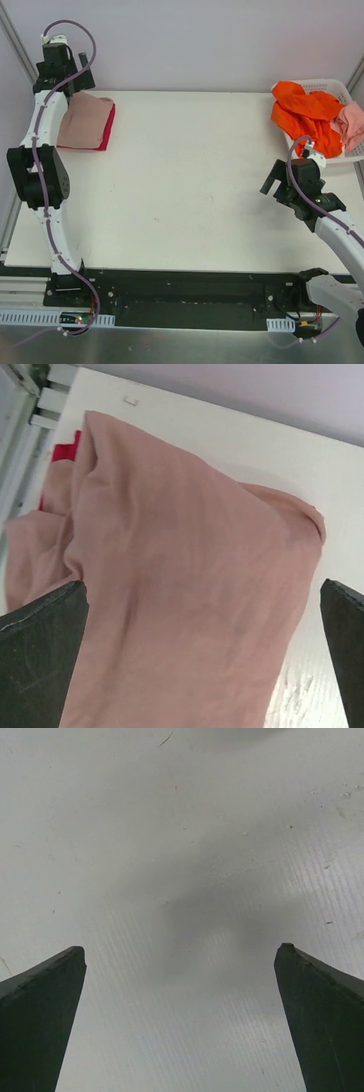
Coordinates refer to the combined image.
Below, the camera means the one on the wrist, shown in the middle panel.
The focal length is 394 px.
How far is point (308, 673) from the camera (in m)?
0.355
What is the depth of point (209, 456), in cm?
38.1
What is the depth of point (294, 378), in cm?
31.5
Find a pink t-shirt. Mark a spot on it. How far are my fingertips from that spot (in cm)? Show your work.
Where the fingertips would meet: at (200, 590), depth ≈ 14.9 cm
Pink t-shirt: at (183, 529), depth ≈ 28.6 cm
Forward = object depth - fingertip depth = 28.6 - 14.9 = 13.7 cm
Right of the fingertips ≈ -1.4 cm
Down from the fingertips ≈ -2.7 cm
Distance = √(forward² + right² + down²) = √(13.7² + (-1.4)² + (-2.7)²) = 14.0 cm
